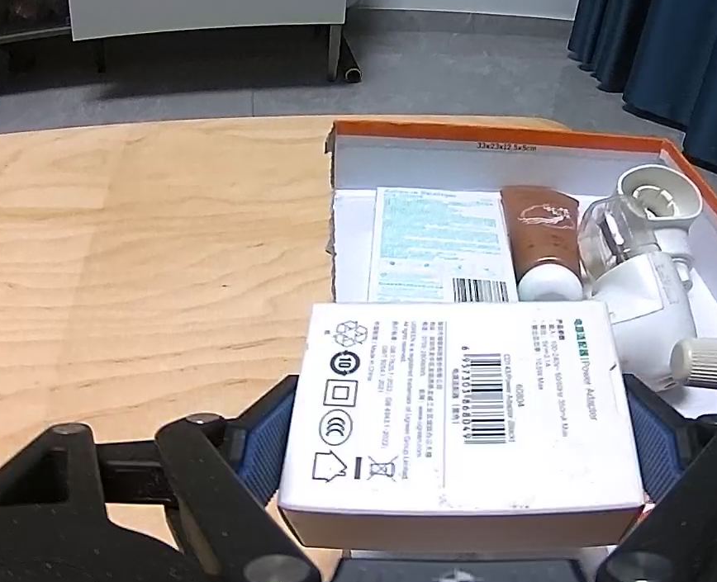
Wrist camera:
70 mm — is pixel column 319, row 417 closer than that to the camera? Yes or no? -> no
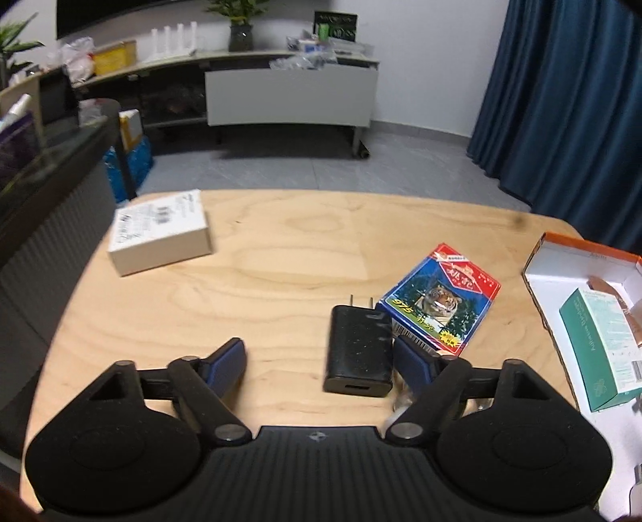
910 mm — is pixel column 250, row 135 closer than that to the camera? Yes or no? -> no
